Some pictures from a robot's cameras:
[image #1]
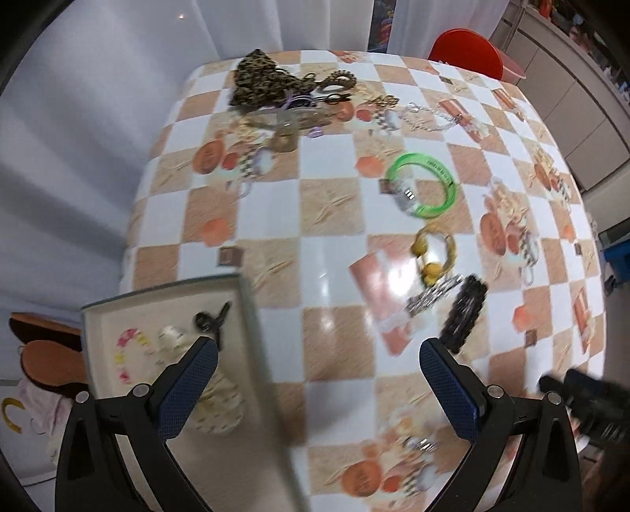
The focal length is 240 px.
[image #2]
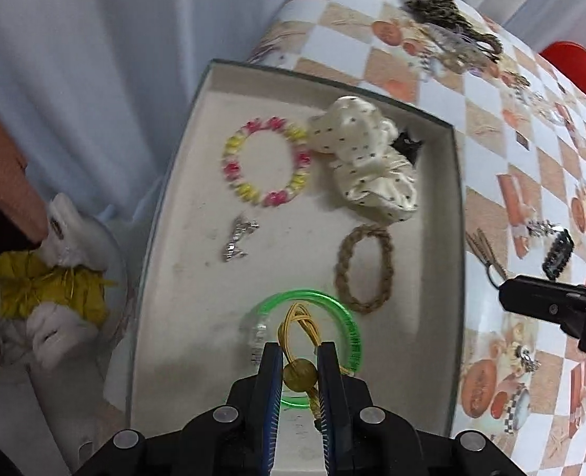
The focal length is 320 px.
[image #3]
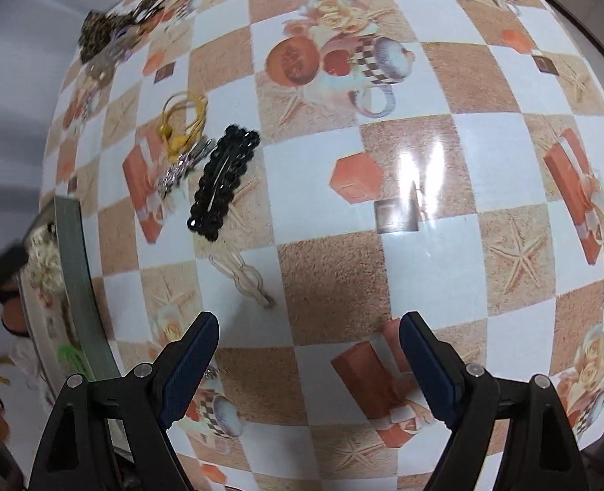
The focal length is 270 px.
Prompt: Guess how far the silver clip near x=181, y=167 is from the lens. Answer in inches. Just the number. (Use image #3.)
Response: 7.2

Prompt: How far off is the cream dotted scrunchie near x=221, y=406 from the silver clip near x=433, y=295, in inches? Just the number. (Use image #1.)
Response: 8.5

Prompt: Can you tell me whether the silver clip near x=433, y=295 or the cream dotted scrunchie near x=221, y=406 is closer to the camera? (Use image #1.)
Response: cream dotted scrunchie

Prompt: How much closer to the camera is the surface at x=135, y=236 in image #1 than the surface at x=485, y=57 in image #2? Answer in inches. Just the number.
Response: 4.4

